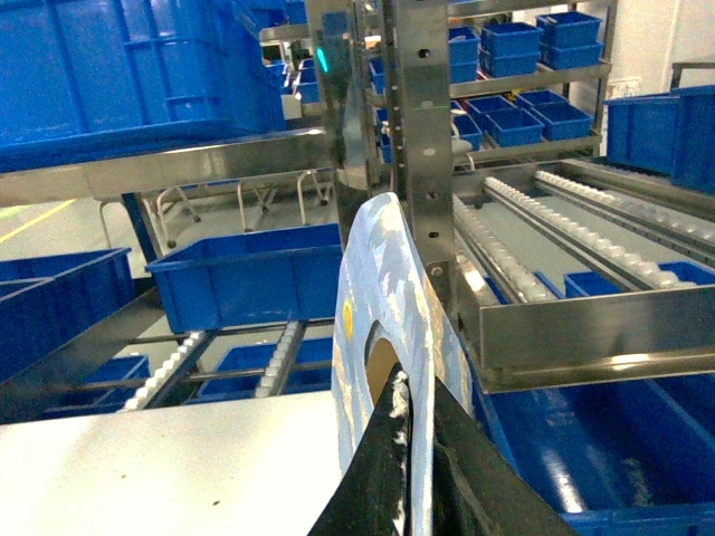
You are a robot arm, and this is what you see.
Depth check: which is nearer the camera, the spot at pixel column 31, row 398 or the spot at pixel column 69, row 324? The spot at pixel column 31, row 398
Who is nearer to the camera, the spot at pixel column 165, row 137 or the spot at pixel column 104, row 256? The spot at pixel column 165, row 137
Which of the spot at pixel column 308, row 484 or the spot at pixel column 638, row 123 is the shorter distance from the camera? The spot at pixel column 308, row 484
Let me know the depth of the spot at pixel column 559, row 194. Roughly 112.3 cm
